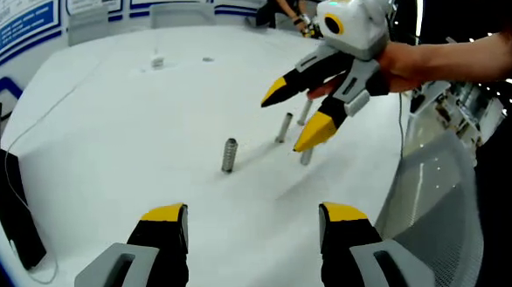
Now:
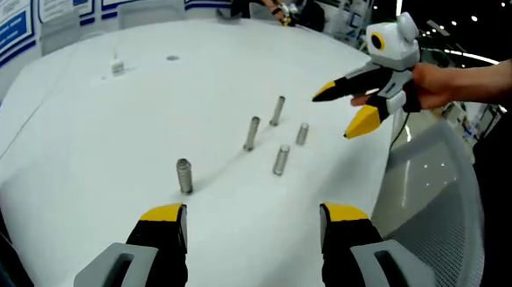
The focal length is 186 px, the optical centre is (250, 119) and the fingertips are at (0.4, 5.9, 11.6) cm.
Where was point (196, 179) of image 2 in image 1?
[236, 160]
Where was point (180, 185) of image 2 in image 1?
[223, 162]
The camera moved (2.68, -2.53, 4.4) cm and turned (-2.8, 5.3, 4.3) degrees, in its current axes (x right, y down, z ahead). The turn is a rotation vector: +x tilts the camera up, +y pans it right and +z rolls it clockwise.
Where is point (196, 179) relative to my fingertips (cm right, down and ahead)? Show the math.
Match in image 1: (236, 160)
Lens distortion: too large to triangulate
Depth ≈ 22.3 cm
Right of the camera ≈ -6.9 cm
Down from the camera ≈ 7.7 cm
From the fingertips = (right, down, depth) - fingertips = (-6.9, 7.7, 22.3) - (0.4, 5.9, 11.6) = (-7.3, 1.8, 10.7) cm
Would the fingertips close on that exact spot? no
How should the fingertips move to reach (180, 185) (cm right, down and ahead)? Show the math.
Match in image 1: (223, 162)
Lens distortion: too large to triangulate
Depth ≈ 19.4 cm
Right of the camera ≈ -8.1 cm
Down from the camera ≈ 7.6 cm
From the fingertips = (right, down, depth) - fingertips = (-8.1, 7.6, 19.4) - (0.4, 5.9, 11.6) = (-8.5, 1.7, 7.8) cm
Would the fingertips close on that exact spot? no
